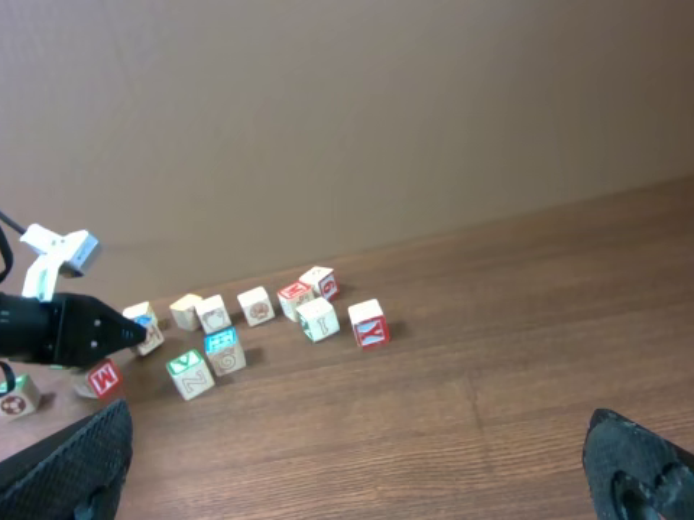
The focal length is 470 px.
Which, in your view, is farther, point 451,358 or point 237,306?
point 237,306

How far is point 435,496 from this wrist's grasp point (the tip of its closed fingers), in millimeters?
224

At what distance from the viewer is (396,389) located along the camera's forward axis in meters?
0.378

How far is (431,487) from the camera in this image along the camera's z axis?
28.9cm

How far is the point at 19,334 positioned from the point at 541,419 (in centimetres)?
41.1

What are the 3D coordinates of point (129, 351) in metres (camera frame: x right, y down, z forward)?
(-0.251, 0.106, 0.547)

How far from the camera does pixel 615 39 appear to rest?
1.756ft

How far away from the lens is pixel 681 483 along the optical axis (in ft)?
0.217

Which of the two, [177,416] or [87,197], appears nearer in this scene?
[177,416]

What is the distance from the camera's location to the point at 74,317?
415mm

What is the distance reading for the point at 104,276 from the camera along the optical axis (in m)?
0.658

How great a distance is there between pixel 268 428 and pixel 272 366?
8.4 cm

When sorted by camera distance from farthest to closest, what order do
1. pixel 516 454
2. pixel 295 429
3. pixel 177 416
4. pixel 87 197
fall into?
pixel 87 197 → pixel 177 416 → pixel 295 429 → pixel 516 454

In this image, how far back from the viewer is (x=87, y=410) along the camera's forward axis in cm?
46.0

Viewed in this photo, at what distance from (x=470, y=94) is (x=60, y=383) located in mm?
576

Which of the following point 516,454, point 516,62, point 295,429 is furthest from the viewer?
point 516,62

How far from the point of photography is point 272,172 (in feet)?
1.964

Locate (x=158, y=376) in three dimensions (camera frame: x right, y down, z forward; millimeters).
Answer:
(-193, 119, 483)

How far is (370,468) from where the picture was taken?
31.4 centimetres

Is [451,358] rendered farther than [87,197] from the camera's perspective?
No

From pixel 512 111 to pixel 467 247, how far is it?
17.6cm

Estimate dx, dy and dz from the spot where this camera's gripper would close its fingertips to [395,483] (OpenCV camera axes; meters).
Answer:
(0.029, 0.109, 0.204)

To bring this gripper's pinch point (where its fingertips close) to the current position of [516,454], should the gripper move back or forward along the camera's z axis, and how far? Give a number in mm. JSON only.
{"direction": "forward", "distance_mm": 200}

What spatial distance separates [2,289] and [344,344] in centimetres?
52.8

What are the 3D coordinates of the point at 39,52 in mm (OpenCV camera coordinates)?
(-349, -236, 536)

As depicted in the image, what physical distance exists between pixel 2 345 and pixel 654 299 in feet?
1.789

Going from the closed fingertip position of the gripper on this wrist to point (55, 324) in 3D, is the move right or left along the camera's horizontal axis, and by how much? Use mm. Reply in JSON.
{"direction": "left", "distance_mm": 252}
